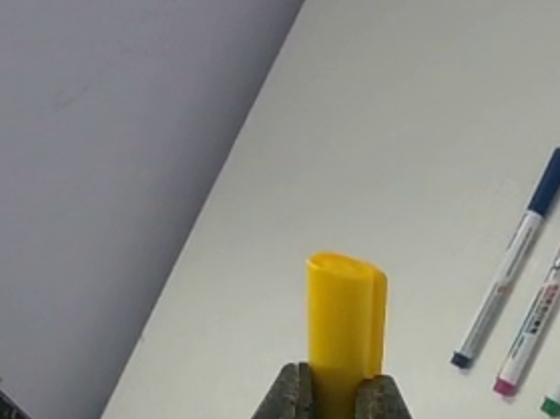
### depth from camera for the spot at (356,93)
No need to be exact. Spell it out.
six hundred sixty-five millimetres

### Tell me how much more distant the spot at (243,153) is than the spot at (490,161). No need to be exact. Spell it out.
two hundred sixty-seven millimetres

### Guess how far the spot at (412,287) is from the lens. No need to be exact. Spell it out.
five hundred four millimetres

### What is the depth value of the spot at (141,89)? No need to be exact. Spell it out.
seven hundred ninety-six millimetres

